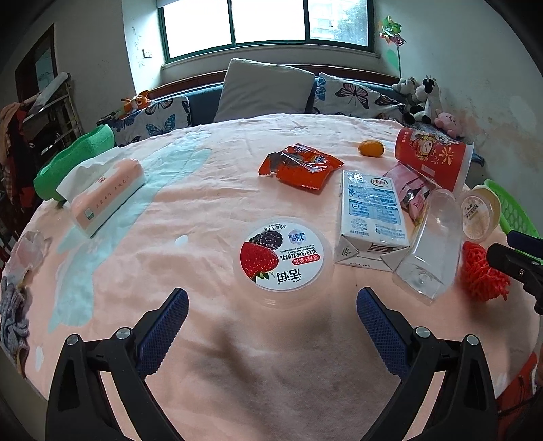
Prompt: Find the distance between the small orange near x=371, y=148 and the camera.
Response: 12.8 inches.

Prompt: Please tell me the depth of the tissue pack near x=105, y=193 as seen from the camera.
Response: About 10.0 inches.

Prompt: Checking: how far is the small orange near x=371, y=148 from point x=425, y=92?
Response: ~46.1 inches

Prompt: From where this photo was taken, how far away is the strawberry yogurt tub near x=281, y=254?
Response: Around 7.1 inches.

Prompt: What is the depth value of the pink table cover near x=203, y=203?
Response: Its depth is about 10.6 inches.

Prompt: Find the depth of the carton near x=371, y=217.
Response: Roughly 6.7 inches.

